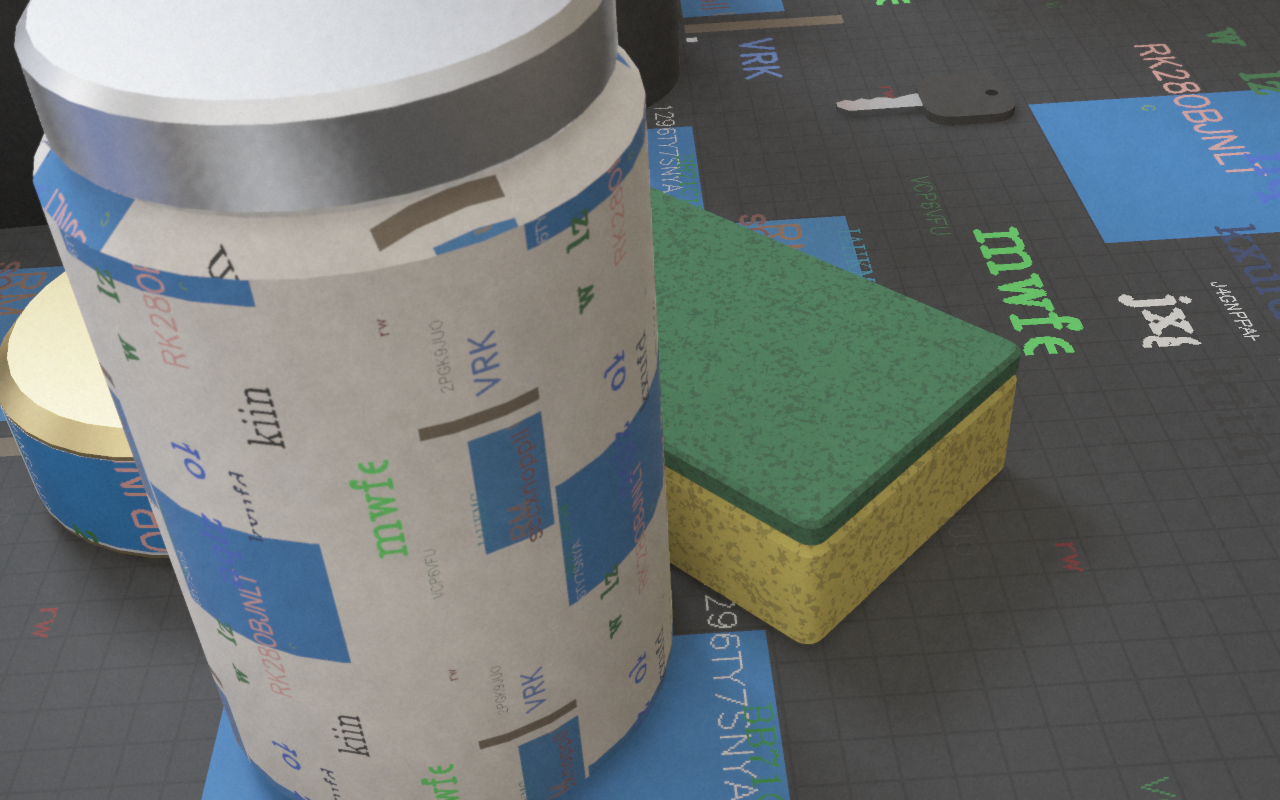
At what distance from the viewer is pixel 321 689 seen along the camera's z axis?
209 mm

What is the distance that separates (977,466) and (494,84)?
158mm

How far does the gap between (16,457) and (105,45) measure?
7.06 inches

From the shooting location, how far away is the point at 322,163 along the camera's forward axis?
15.7 centimetres

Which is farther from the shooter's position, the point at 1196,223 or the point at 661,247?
the point at 1196,223

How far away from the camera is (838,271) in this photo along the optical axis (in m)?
0.302

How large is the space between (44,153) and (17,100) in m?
0.215

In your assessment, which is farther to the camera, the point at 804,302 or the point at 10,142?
the point at 10,142

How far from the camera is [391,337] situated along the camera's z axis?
16.9 centimetres

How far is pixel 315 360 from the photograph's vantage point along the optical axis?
16.9 centimetres

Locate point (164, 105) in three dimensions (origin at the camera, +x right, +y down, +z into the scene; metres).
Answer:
(-0.052, -0.032, 0.155)

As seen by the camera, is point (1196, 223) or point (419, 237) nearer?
point (419, 237)

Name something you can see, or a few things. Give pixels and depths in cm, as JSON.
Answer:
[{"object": "sponge", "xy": [810, 419], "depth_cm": 26.4}]

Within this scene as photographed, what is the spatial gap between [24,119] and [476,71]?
0.876 feet

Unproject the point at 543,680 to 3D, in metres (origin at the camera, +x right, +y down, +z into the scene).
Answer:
(-0.015, 0.043, 0.215)

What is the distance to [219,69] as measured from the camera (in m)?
0.160

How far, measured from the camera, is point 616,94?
187mm

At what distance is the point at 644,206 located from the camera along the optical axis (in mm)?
195
